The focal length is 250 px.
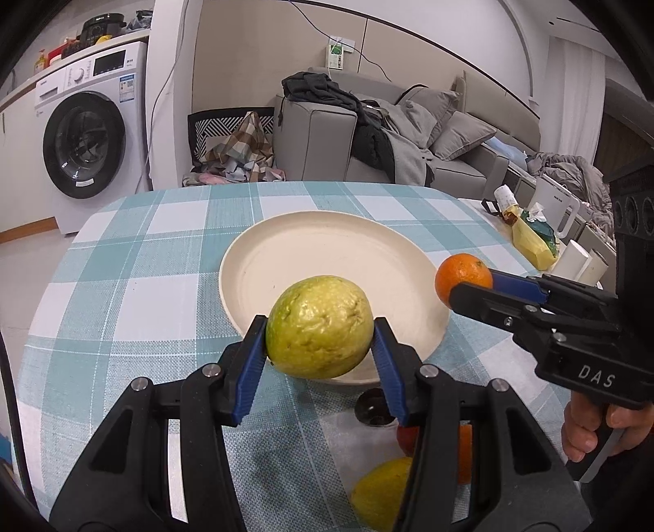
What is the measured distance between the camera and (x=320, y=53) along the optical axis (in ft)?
4.762

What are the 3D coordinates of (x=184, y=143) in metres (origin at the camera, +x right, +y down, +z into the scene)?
(-0.882, -0.738, 1.342)

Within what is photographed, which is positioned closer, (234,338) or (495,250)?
(234,338)

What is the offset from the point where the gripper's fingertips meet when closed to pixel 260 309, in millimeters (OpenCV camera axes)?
(-59, 17, 109)

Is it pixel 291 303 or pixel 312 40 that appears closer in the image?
pixel 291 303

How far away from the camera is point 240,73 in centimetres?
140.3

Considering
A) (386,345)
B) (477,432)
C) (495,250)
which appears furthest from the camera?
(495,250)

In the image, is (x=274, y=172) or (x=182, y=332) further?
(x=274, y=172)

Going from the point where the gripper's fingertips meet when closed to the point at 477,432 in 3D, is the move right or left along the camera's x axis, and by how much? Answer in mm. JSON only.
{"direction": "right", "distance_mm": 51}

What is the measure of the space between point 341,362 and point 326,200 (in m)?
0.386

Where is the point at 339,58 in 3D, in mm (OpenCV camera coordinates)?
(146, -1502, 1464)

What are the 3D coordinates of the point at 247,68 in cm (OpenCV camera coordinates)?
(-52.3, -136.2, 139.4)

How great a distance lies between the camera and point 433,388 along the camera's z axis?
6.5 centimetres

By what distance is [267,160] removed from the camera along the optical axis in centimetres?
167.3

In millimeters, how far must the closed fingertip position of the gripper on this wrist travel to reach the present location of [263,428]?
107

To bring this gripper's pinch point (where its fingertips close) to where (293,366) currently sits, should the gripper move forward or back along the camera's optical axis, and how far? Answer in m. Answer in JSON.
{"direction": "back", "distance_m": 0.031}

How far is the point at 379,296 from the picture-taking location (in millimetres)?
277

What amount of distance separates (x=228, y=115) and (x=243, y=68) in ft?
1.270

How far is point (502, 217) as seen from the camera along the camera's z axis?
85.6cm

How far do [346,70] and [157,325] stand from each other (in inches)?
80.41

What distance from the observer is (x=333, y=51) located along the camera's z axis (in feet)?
4.660

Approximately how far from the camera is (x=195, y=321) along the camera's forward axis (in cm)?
22.0

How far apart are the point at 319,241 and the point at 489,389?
11.10 inches

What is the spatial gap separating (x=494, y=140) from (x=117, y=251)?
2669 millimetres

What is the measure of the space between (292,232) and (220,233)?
4.13 inches

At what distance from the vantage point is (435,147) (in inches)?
59.14

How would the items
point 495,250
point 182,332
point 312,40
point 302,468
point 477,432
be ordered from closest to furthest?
point 477,432 → point 302,468 → point 182,332 → point 495,250 → point 312,40
